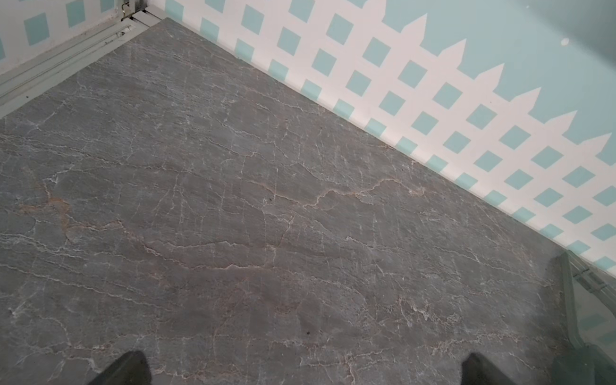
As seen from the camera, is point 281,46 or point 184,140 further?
point 281,46

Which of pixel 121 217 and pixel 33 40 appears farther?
pixel 33 40

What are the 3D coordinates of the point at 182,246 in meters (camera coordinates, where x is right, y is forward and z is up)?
(-0.108, 0.271, -0.043)

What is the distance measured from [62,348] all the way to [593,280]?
0.669m

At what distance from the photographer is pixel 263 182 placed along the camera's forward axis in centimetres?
34.9

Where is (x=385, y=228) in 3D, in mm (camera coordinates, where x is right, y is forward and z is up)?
(93, 385, -41)

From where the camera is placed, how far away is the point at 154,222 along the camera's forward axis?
0.892 ft

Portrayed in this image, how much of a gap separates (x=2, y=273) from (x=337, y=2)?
439mm

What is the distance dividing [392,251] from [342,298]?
0.314 ft

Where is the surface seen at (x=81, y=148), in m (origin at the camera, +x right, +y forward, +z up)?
(-0.207, 0.283, 0.037)

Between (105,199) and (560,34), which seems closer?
(105,199)

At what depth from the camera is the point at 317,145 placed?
423mm

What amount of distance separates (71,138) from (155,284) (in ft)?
0.508

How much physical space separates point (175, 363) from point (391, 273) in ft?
0.746

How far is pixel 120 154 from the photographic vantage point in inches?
11.65

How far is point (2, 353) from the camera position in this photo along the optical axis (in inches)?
7.34

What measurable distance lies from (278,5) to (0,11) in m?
0.313

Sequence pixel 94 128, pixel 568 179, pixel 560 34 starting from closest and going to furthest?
pixel 94 128, pixel 560 34, pixel 568 179

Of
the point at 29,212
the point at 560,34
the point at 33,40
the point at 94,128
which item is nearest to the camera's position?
the point at 29,212

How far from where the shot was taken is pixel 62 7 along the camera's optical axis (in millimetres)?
386

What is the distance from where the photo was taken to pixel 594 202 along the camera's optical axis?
51.4 centimetres

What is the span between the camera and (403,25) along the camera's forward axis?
1.393 ft

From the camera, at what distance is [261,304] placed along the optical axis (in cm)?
27.1
